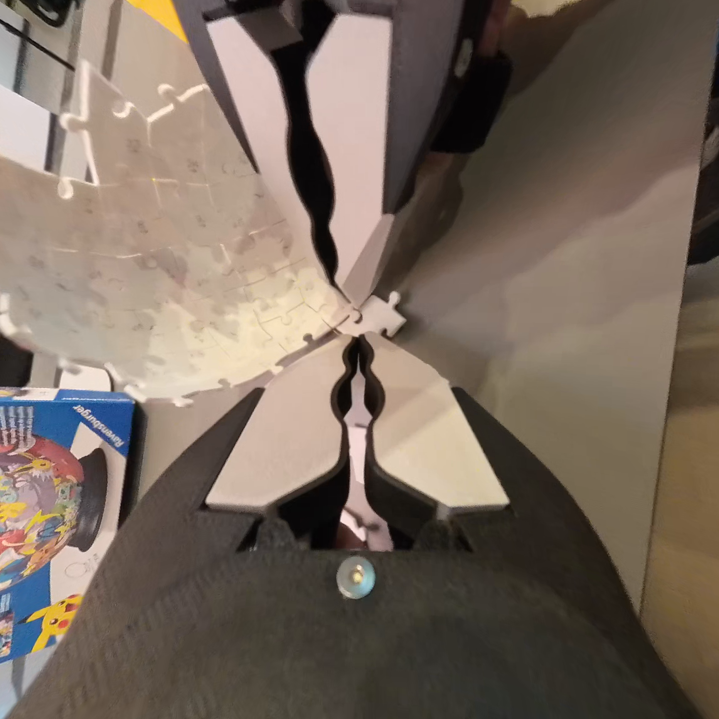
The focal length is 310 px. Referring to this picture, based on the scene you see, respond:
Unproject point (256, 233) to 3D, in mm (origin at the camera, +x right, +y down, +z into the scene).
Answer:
(-55, -66, 164)

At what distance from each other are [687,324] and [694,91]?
8.1cm

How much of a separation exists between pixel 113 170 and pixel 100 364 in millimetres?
76

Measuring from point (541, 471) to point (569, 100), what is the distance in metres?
0.135

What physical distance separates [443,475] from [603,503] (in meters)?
0.071

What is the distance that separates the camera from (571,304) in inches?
4.34

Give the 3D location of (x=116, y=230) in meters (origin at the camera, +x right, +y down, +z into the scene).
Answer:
(-0.102, -0.054, 0.130)

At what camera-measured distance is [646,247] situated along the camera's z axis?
10.0cm

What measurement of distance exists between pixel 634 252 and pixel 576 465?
0.073 metres

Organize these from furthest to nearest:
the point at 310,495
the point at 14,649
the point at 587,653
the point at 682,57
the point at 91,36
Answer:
the point at 91,36 > the point at 14,649 > the point at 682,57 > the point at 310,495 > the point at 587,653

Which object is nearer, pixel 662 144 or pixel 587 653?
pixel 587 653

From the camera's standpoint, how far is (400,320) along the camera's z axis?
0.471ft

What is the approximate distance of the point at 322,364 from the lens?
105 mm

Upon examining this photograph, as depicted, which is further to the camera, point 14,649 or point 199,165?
point 14,649

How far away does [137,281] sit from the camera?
0.139 metres

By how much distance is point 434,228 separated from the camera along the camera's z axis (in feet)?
0.464

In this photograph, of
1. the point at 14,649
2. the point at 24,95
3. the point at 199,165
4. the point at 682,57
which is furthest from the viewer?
the point at 24,95

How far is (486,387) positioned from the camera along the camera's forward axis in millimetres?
123

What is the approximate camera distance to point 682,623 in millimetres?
102

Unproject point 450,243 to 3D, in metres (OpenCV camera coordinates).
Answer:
(0.040, -0.051, 0.137)

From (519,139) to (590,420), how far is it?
11.1cm

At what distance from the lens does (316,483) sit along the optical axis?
0.219 ft

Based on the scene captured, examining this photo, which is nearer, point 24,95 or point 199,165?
point 199,165
